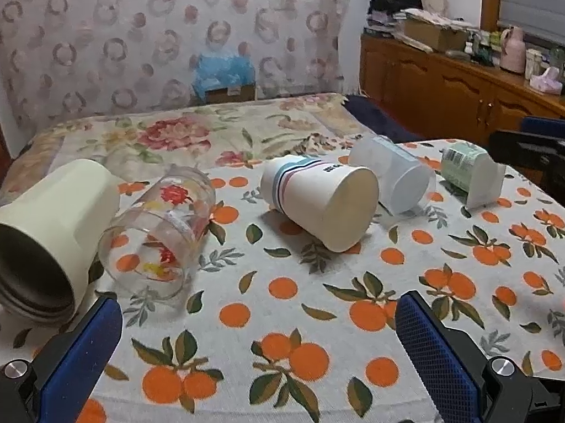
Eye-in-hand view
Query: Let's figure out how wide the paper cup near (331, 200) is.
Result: 2.3 inches
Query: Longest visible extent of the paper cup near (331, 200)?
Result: 4.0 inches
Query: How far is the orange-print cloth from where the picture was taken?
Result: 6.5 inches
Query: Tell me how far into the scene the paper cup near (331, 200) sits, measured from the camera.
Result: 9.3 inches
